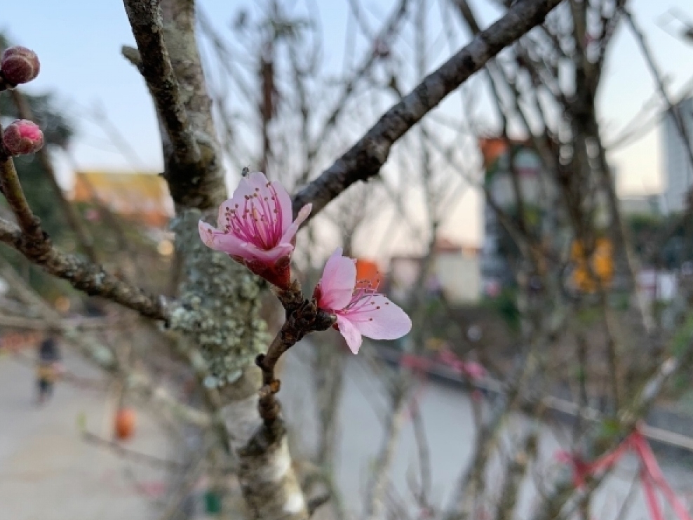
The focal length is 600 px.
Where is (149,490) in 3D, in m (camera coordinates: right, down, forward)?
(-1.71, 1.99, 5.23)

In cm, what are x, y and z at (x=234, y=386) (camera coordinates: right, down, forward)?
(-14, 16, 75)

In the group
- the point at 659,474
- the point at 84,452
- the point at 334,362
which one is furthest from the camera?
the point at 84,452

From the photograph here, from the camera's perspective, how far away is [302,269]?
9.21 feet

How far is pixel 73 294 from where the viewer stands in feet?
9.14

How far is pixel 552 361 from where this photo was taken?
220 centimetres

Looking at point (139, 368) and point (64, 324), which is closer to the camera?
point (64, 324)

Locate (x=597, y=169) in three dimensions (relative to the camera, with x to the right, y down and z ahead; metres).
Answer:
(0.64, -0.23, 1.55)

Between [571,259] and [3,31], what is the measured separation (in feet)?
16.5

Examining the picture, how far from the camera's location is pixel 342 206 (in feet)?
9.56

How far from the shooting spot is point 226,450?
2.13 meters

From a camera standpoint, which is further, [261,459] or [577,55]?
[577,55]

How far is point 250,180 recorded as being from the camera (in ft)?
1.73

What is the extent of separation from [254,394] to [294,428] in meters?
2.15

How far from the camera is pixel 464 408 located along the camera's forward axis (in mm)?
8607

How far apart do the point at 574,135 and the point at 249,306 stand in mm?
1075

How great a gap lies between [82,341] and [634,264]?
1.57 m

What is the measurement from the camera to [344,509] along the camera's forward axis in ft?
6.79

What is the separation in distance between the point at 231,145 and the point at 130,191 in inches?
90.9

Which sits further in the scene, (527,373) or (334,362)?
(334,362)

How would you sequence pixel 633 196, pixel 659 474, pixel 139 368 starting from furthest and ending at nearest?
pixel 139 368
pixel 633 196
pixel 659 474

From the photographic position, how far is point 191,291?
0.74m

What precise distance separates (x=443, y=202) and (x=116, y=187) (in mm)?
2227
